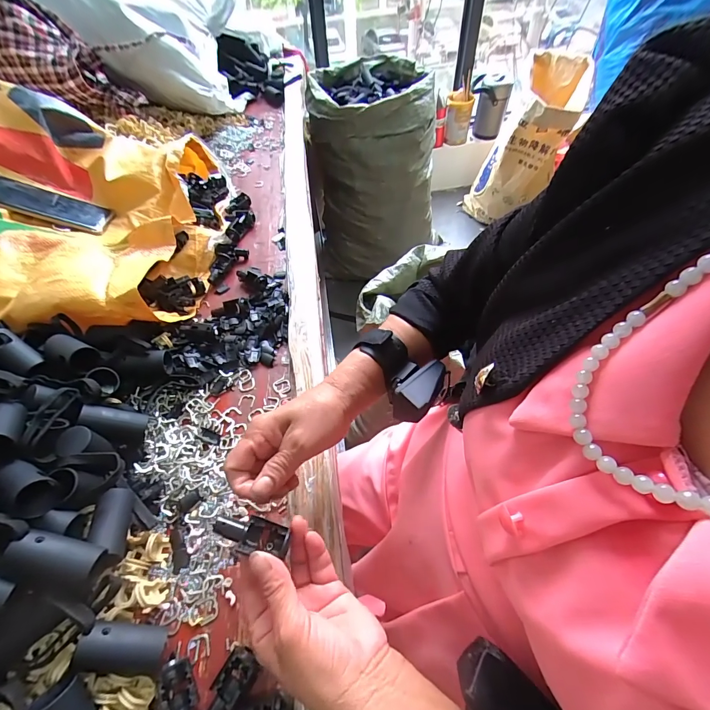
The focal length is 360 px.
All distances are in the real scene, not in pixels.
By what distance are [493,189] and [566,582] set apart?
156.3 centimetres

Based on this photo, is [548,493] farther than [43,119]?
No

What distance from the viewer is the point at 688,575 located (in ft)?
0.40

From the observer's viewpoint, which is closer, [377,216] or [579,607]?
[579,607]

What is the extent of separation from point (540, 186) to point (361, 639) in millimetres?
1586

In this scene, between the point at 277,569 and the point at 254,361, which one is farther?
the point at 254,361

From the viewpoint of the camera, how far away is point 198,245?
59.7 centimetres

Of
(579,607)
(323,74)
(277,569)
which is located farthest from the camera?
(323,74)

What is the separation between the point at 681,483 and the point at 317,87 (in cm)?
119.5

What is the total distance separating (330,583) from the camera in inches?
10.43

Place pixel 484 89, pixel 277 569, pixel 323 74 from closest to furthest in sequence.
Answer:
1. pixel 277 569
2. pixel 323 74
3. pixel 484 89

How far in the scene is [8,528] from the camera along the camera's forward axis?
269 millimetres

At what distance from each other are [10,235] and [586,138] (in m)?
0.65

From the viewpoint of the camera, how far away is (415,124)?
1.01m

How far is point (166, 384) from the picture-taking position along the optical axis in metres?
0.44

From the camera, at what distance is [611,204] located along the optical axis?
183mm

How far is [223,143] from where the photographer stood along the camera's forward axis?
0.85 metres

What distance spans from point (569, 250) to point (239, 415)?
0.37 metres

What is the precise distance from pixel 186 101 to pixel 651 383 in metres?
1.08

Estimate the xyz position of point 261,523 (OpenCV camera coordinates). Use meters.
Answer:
(-0.067, 0.121, 0.260)

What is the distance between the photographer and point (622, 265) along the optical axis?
7.03 inches

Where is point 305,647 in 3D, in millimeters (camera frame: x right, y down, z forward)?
(-28, 168, 209)

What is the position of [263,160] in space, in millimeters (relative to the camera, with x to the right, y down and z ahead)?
(-205, -437, 815)
